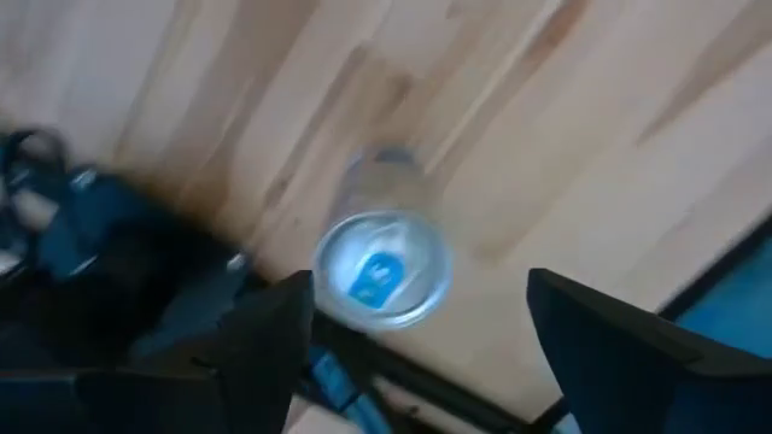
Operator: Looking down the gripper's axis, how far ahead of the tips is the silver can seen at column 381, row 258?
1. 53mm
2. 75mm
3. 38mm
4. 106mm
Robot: 3
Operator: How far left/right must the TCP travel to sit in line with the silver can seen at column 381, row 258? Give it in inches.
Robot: 0.5in to the left
